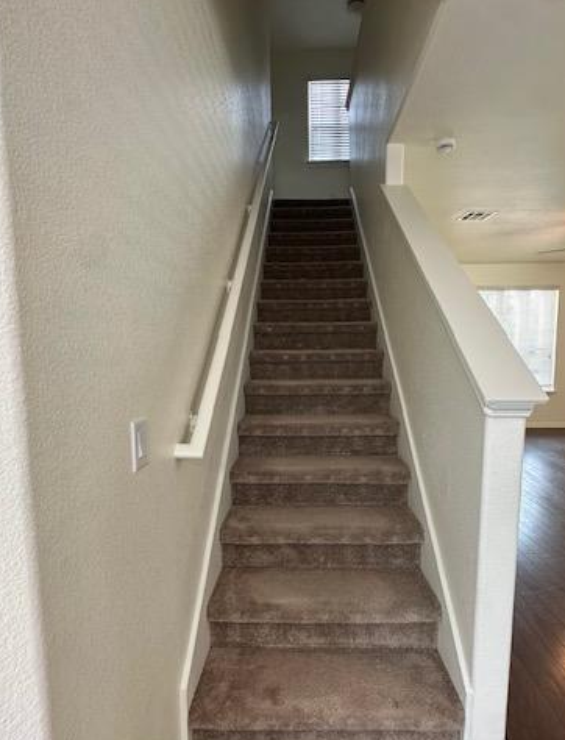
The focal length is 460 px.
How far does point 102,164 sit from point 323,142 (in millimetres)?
5758

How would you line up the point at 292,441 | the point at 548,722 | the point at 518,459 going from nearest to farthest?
1. the point at 518,459
2. the point at 548,722
3. the point at 292,441

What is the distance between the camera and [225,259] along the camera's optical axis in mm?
2169

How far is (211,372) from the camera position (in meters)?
1.56

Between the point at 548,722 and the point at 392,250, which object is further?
the point at 392,250

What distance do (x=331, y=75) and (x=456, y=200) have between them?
2976 millimetres

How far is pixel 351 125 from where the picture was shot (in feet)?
15.5

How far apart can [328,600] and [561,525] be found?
7.86 feet

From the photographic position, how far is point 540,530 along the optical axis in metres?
3.13

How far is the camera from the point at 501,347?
1.45 m

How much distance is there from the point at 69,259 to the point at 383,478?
1.74m

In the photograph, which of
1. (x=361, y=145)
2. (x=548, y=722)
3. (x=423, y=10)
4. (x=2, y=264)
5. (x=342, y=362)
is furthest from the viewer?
(x=361, y=145)

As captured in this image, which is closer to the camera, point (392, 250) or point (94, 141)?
point (94, 141)

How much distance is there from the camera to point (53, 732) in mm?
723

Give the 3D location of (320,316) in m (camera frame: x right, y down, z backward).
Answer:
(0.29, -0.39, -3.39)

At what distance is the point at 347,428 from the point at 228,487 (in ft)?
2.27

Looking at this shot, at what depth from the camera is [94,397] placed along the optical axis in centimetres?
86

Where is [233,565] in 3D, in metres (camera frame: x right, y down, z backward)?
(-0.21, 0.84, -1.94)

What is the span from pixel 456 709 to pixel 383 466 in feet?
3.33

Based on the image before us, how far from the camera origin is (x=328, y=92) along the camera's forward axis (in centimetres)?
591

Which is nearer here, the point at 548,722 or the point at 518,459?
the point at 518,459

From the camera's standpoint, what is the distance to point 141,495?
1086mm

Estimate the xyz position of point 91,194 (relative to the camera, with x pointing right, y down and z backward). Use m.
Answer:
(-0.35, -0.32, -0.87)
